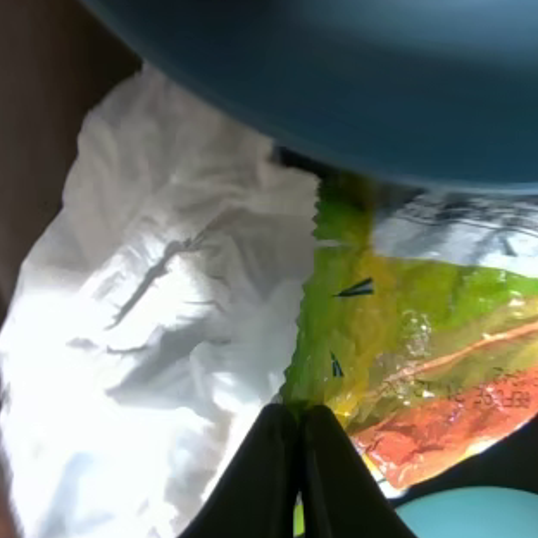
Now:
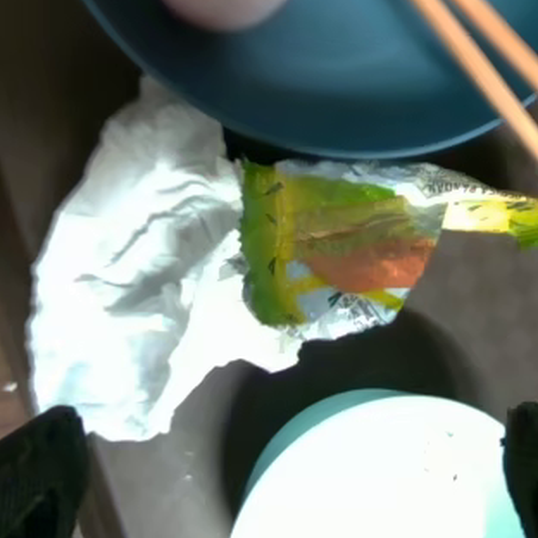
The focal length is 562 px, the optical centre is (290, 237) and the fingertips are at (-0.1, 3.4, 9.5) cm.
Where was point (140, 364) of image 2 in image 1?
[164, 471]
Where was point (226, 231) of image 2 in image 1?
[280, 277]
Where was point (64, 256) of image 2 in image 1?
[43, 317]
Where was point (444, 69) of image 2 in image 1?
out of view
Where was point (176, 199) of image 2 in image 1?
[205, 219]
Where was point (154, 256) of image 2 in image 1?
[178, 304]
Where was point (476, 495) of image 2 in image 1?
out of view
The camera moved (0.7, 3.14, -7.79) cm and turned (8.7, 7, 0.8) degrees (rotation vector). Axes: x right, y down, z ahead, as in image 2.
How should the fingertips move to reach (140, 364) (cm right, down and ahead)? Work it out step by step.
Match in image 1: (164, 471)
Lens distortion: small
Without the rotation = (164, 471) rotated by (-8.7, -7, -0.8) degrees = (80, 593)
Parallax in y = 593 - 364 = 229 px
Pixels from centre = 593 - 237 = 356 px
Depth = (focal length * move down - pixels from centre * move ahead) / parallax = (562 * 3.14 - 356 * (-7.79)) / 229 = (1764.68 - (-2773.24)) / 229 = 4537.92 / 229 = 19.8 cm
Right of the camera = (x - centre x) * depth / focal length = (140 - 290) * 19.8 / 562 = -5.3 cm
Down from the camera = (y - centre y) * depth / focal length = (364 - 237) * 19.8 / 562 = 4.5 cm
From the fingertips = (right, down, depth) - fingertips = (-5.3, 4.5, 19.8) - (-0.1, 3.4, 9.5) = (-5.2, 1.1, 10.3) cm
Would closing now pinch that exact spot? no
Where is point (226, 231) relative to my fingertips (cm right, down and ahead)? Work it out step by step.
Match in image 1: (280, 277)
Lens distortion: small
Without the rotation = (280, 277) rotated by (-8.7, -7, -0.8) degrees = (211, 366)
Parallax in y = 366 - 231 = 135 px
Pixels from centre = 366 - 237 = 129 px
Depth = (focal length * move down - pixels from centre * move ahead) / parallax = (562 * 3.14 - 129 * (-7.79)) / 135 = (1764.68 - (-1004.91)) / 135 = 2769.59 / 135 = 20.5 cm
Right of the camera = (x - centre x) * depth / focal length = (226 - 290) * 20.5 / 562 = -2.3 cm
Down from the camera = (y - centre y) * depth / focal length = (231 - 237) * 20.5 / 562 = -0.2 cm
From the fingertips = (right, down, depth) - fingertips = (-2.3, -0.2, 20.5) - (-0.1, 3.4, 9.5) = (-2.2, -3.6, 11.0) cm
Would closing now pinch that exact spot? no
